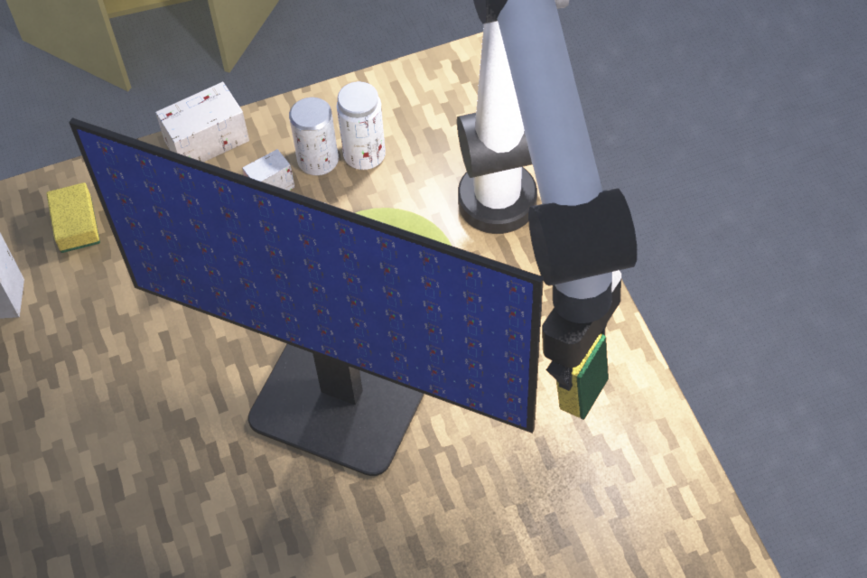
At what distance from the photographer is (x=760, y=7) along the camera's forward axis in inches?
136.68

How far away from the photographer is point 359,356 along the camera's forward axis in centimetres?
188.2

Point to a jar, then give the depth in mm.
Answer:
(360,125), 2178 mm

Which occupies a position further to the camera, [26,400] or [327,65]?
[327,65]

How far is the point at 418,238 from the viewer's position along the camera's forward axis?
5.194ft

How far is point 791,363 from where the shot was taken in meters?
2.948

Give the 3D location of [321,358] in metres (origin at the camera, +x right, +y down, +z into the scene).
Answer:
(-0.155, 0.096, 1.963)

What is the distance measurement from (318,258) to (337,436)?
0.392 m

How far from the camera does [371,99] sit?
2167 mm

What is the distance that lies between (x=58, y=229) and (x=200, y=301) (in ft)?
1.215

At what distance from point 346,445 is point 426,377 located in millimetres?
222

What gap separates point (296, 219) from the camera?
165.4 cm

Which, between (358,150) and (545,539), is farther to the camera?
(358,150)

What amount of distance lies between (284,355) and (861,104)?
5.870 ft

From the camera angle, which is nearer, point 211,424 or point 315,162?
point 211,424

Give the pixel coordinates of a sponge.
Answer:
(72, 218)

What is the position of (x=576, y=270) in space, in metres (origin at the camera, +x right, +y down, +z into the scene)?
(0.161, -0.021, 1.610)

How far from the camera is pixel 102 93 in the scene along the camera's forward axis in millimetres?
3398

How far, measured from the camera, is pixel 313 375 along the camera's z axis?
6.795 feet
